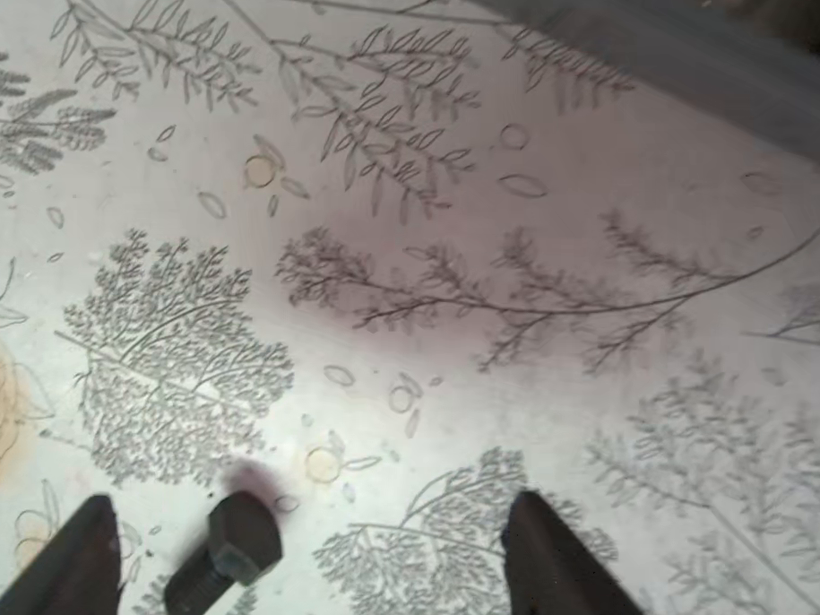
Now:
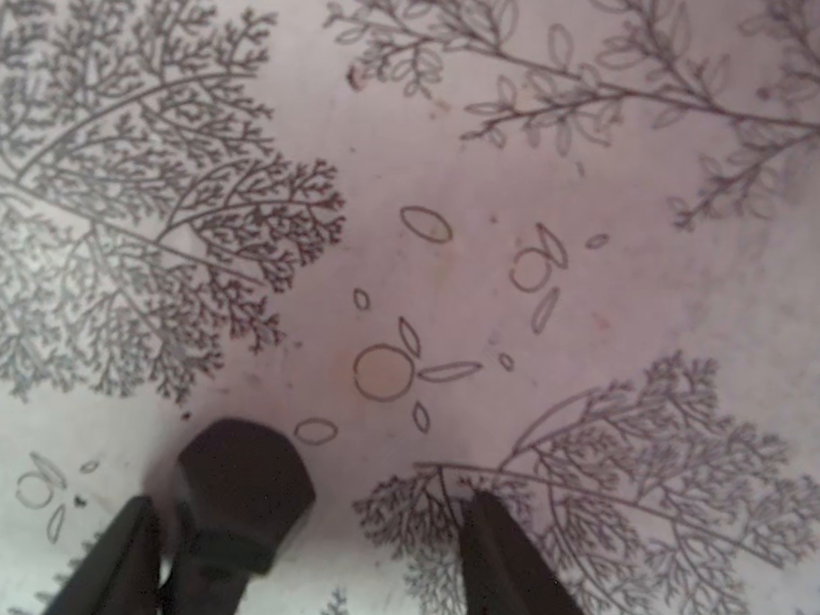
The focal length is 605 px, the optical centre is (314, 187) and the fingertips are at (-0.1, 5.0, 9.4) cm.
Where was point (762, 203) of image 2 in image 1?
[527, 356]
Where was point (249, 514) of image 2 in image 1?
[247, 547]
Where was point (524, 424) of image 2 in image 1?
[411, 496]
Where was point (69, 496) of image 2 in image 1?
[143, 550]
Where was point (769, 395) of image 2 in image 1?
[559, 473]
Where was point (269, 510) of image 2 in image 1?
[259, 546]
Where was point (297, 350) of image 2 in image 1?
[272, 452]
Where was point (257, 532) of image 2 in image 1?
[246, 557]
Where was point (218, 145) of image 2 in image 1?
[224, 337]
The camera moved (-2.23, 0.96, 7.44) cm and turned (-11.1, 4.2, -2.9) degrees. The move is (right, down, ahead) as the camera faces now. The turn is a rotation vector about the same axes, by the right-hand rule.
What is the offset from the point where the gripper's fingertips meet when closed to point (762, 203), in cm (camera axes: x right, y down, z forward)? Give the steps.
Match in image 1: (527, 356)
Lens distortion: small
With the camera's turn undone = (527, 356) rotated by (11.1, -4.2, 2.9) degrees = (466, 241)
Parallax in x = 466 − 762 = -296 px
Pixels from centre = 466 − 314 = 152 px
Depth = (focal length × move right − pixels from centre × move ahead) / parallax = (605 × (-2.23) − 152 × 7.44) / (-296) = (-1349.15 − 1130.88) / (-296) = -2480.03 / (-296) = 8.4 cm
Right of the camera = (x − centre x) × depth / focal length = (762 − 314) × 8.4 / 605 = 6.2 cm
Down from the camera = (y − centre y) × depth / focal length = (203 − 187) × 8.4 / 605 = 0.2 cm
Offset = (right, down, depth) − fingertips = (6.2, 0.2, 8.4) − (-0.1, 5.0, 9.4) = (6.3, -4.8, -1.0) cm
If I closed now, would that point be between the fingertips? no
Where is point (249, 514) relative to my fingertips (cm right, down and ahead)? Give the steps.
Match in image 1: (247, 547)
Lens distortion: small, but non-square pixels can throw off triangulation
Depth ≈ 7.9 cm
Right of the camera ≈ -0.8 cm
Down from the camera ≈ 4.0 cm
Offset = (right, down, depth) − fingertips = (-0.8, 4.0, 7.9) − (-0.1, 5.0, 9.4) = (-0.7, -1.0, -1.5) cm
If I closed now, would that point be between the fingertips? maybe
